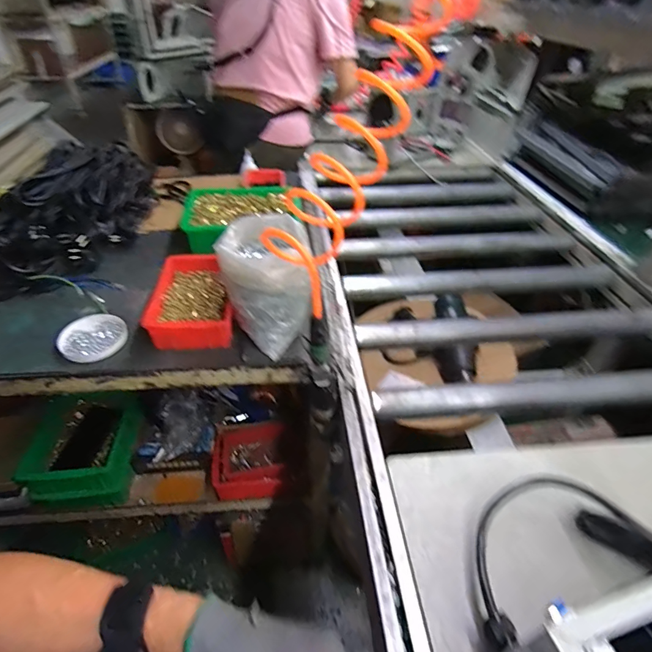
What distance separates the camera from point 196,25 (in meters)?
2.100

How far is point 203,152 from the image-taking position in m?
2.133

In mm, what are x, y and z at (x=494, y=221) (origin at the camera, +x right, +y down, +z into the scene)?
(456, -288, 1128)

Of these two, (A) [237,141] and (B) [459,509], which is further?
(A) [237,141]

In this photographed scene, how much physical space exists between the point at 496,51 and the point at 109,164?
56.20 inches

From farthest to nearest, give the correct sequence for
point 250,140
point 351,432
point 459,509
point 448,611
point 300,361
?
1. point 250,140
2. point 300,361
3. point 351,432
4. point 459,509
5. point 448,611

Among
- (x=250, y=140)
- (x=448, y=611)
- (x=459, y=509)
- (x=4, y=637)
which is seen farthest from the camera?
(x=250, y=140)

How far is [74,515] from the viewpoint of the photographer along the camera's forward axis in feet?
2.809

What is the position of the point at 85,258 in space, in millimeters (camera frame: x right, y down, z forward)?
(-493, -139, 797)

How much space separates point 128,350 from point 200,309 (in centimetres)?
13.4

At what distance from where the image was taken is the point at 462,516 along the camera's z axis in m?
0.485

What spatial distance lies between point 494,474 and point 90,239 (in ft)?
2.711

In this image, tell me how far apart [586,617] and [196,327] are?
1.762 feet

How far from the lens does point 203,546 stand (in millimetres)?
1122

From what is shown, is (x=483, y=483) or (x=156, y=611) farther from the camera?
(x=483, y=483)

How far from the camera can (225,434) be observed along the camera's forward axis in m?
0.920

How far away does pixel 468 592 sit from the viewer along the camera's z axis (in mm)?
430

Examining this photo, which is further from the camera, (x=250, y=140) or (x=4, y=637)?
(x=250, y=140)

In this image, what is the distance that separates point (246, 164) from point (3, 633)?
40.94 inches

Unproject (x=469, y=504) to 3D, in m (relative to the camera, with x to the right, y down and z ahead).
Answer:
(0.164, 0.205, 0.494)

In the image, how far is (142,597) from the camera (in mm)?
330

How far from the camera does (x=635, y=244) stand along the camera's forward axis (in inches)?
40.97

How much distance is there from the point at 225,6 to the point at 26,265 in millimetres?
955
